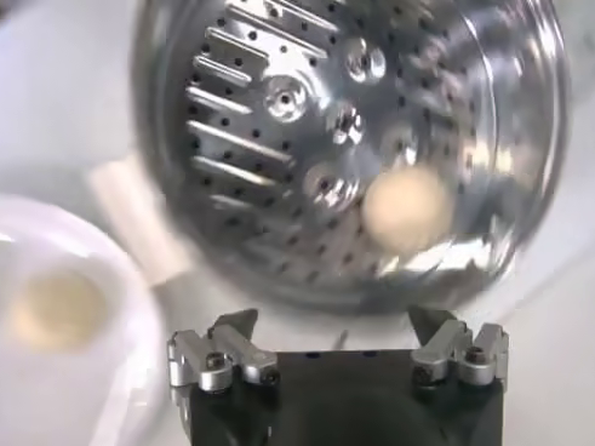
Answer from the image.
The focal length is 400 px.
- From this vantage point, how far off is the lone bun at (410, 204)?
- The depth is 305 mm.
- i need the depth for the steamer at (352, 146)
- I'd say 332 mm.
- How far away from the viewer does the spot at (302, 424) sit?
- Estimated at 124 mm.
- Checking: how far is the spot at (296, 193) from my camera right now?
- It's about 325 mm away.
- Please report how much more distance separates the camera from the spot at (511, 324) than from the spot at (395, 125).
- 195 mm more distance.
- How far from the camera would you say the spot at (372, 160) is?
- Depth: 336 mm.
